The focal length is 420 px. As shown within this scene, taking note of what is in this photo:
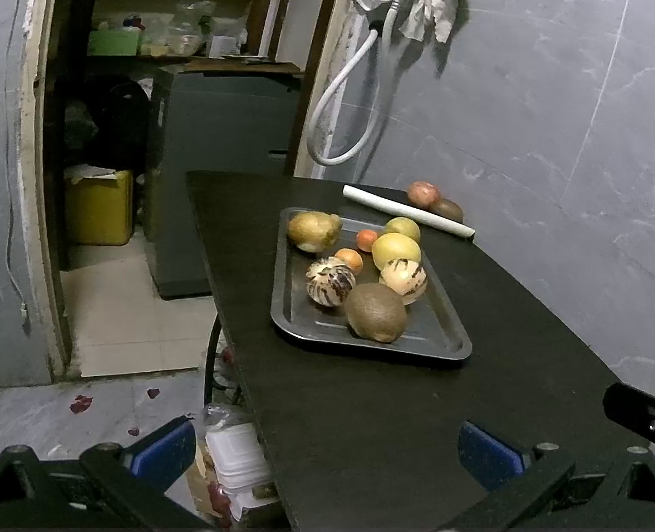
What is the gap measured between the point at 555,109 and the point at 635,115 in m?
0.150

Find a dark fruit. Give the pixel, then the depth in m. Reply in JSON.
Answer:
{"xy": [447, 210], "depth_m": 0.742}

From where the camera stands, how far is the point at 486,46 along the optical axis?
2.245ft

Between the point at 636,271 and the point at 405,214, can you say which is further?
the point at 405,214

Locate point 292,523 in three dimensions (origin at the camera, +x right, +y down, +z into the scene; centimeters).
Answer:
(-2.2, 15.8, 21.8)

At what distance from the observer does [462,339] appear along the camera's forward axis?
41.7 centimetres

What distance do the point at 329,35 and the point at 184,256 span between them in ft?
3.111

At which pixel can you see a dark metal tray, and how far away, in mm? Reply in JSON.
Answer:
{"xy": [435, 345], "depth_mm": 417}

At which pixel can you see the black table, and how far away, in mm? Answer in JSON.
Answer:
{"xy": [379, 409], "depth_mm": 319}

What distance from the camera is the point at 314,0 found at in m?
1.451

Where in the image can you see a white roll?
[407, 212]

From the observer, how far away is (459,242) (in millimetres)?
712

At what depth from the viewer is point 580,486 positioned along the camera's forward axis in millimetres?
74

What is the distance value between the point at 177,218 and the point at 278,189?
828 mm

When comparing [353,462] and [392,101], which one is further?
[392,101]

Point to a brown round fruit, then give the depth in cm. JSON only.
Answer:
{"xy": [375, 313], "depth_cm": 37.9}

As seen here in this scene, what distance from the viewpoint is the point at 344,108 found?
102.9cm

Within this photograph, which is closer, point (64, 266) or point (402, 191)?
point (402, 191)

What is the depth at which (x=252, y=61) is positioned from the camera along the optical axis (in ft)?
4.417

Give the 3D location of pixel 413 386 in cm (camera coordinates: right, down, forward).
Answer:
(7.7, 10.7, 35.3)

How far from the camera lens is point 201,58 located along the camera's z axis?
6.016 feet

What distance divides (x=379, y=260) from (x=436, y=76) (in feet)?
1.803

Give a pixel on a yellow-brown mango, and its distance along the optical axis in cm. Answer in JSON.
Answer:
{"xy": [314, 231], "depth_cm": 49.5}
